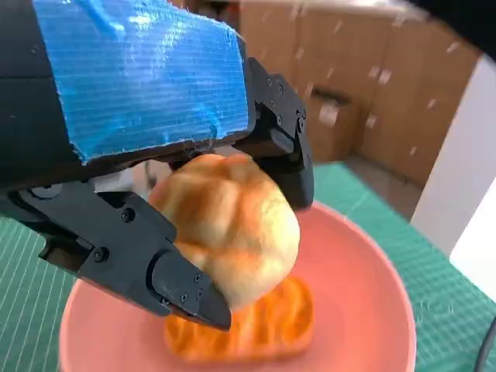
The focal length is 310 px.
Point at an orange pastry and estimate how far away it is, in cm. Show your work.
Location: (263, 329)
Edges: (175, 354), (313, 308)
Span in pixels = √((313 - 175)² + (354 - 308)²) = 145 px
Actual span ≈ 9.7 cm
Depth = focal length × actual span / span in pixels = 310 × 9.7 / 145 = 20.7 cm
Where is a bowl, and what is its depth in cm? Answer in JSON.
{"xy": [364, 311], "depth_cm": 19.7}
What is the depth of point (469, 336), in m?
0.253
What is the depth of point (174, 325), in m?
0.205
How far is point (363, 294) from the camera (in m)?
0.202
